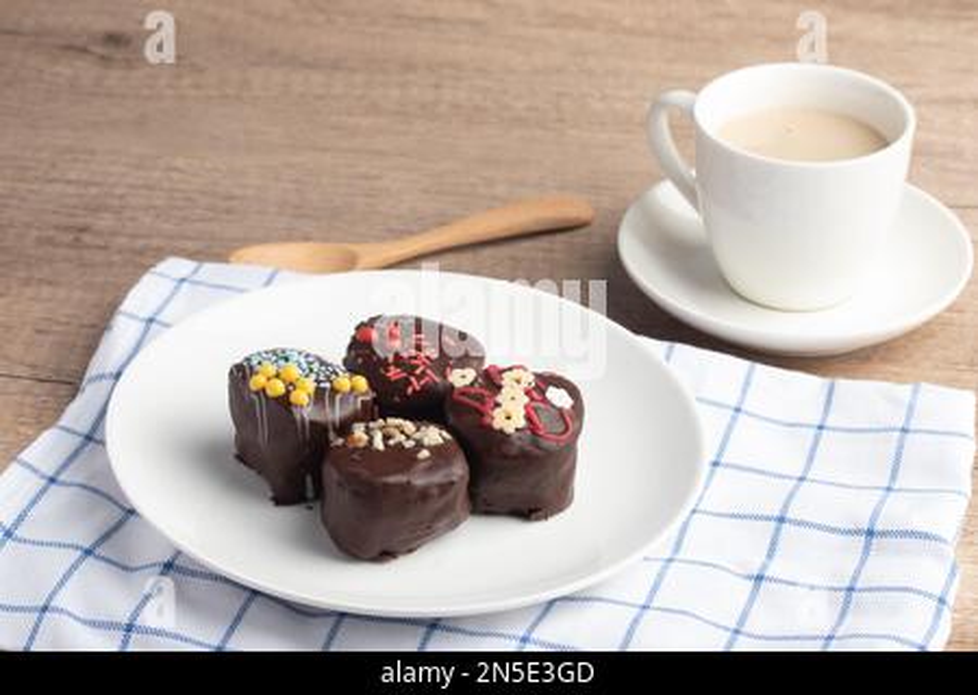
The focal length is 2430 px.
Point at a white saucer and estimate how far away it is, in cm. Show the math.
Position in the image: (831, 331)
Endpoints: (627, 270), (966, 283)
Apparent span = sqrt((966 - 627)**2 + (283 - 270)**2) = 339 px
Actual span ~ 13.2 cm
Depth = focal length * actual span / apparent span = 2430 * 13.2 / 339 = 94.6 cm
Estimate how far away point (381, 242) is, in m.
1.006
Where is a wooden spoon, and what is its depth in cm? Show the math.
Position in the image: (422, 244)
Endpoints: (231, 261), (592, 209)
Apparent span = sqrt((592 - 231)**2 + (261 - 209)**2) = 365 px
Actual span ~ 14.9 cm
Depth = focal length * actual span / apparent span = 2430 * 14.9 / 365 = 99.2 cm
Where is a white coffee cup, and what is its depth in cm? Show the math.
Position in the image: (790, 198)
Endpoints: (713, 81), (861, 281)
Apparent span = sqrt((861 - 713)**2 + (281 - 81)**2) = 249 px
Actual span ~ 9.4 cm
Depth = focal length * actual span / apparent span = 2430 * 9.4 / 249 = 91.7 cm
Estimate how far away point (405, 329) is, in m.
0.844
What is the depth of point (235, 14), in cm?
118.5
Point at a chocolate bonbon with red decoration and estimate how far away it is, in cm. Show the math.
Position in the image: (518, 437)
Endpoints: (492, 365), (544, 517)
Apparent span = sqrt((544 - 492)**2 + (517 - 365)**2) = 161 px
Actual span ~ 5.3 cm
Depth = focal length * actual span / apparent span = 2430 * 5.3 / 161 = 80.0 cm
